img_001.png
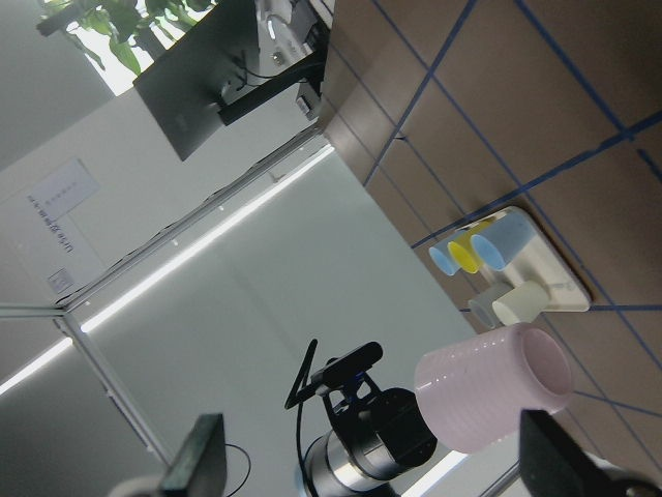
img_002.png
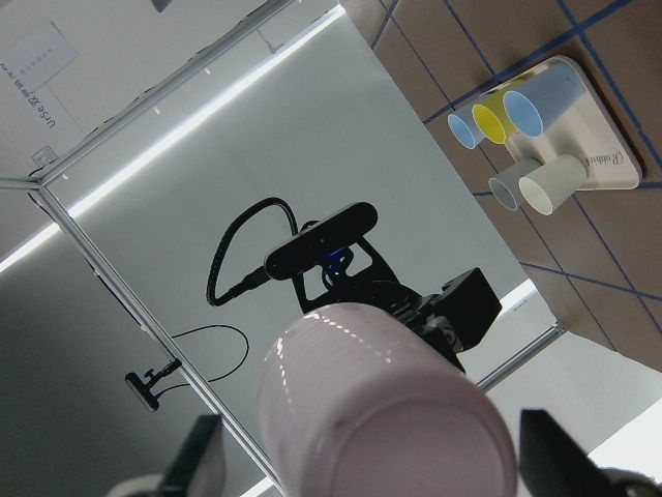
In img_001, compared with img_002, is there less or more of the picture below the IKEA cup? less
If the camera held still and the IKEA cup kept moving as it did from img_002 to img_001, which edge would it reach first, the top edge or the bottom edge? the bottom edge
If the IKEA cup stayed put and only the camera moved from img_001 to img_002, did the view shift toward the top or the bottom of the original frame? the bottom
